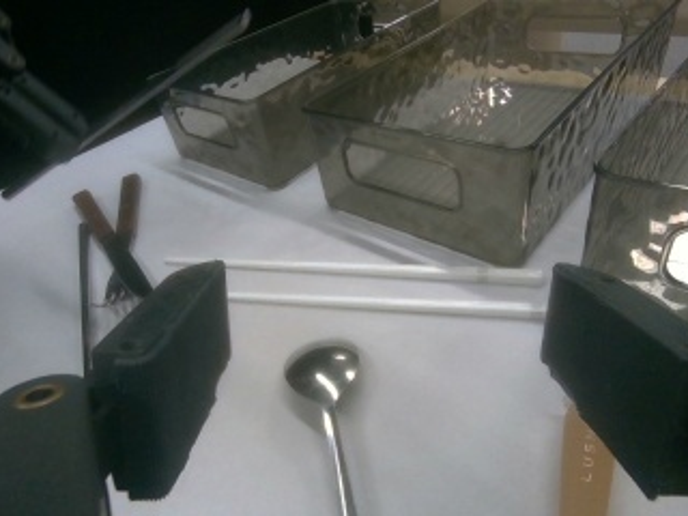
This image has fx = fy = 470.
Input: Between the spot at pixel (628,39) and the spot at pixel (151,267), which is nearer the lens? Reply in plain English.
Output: I'd say the spot at pixel (151,267).
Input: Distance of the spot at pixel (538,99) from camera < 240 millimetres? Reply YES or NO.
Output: NO
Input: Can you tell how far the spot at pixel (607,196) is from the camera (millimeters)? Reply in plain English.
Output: 194 millimetres, roughly.
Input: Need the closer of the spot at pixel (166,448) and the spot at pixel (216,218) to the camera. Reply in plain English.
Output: The spot at pixel (166,448), I think.
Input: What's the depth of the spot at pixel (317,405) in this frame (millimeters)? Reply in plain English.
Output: Somewhere near 217 millimetres.
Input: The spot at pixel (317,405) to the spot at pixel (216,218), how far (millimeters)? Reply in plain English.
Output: roughly 198 millimetres
